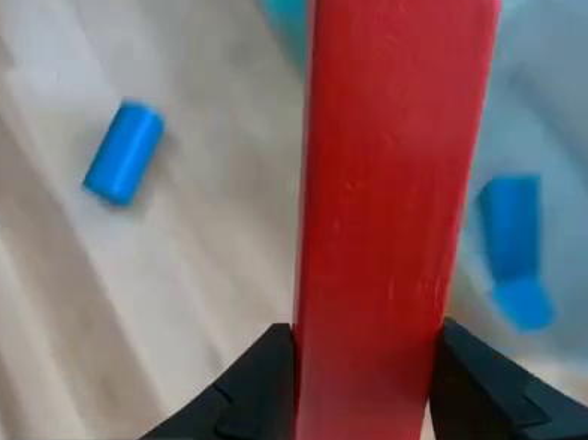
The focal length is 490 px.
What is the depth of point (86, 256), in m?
0.310
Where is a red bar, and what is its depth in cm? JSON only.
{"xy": [391, 213], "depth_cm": 8.6}
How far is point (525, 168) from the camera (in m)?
0.340
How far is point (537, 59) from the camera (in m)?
0.361
